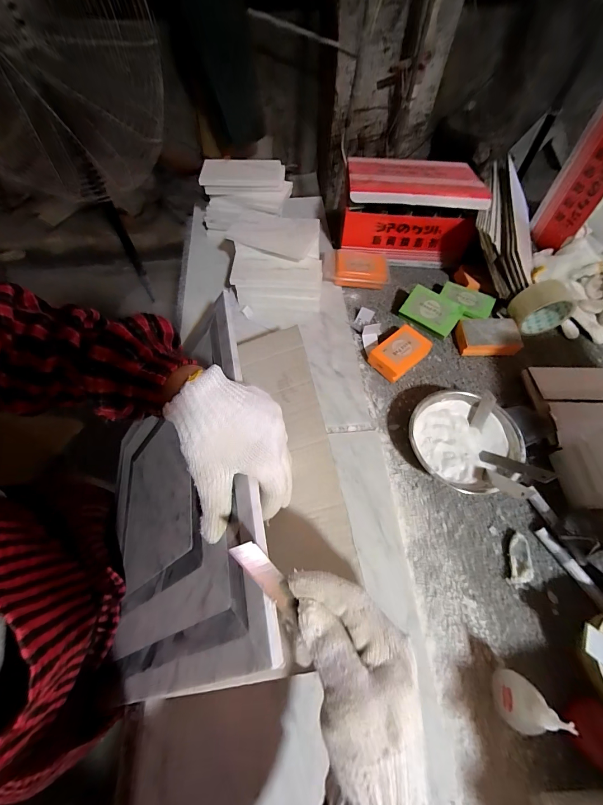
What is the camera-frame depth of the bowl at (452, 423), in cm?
45.8
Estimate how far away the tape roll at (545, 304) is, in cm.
54.4
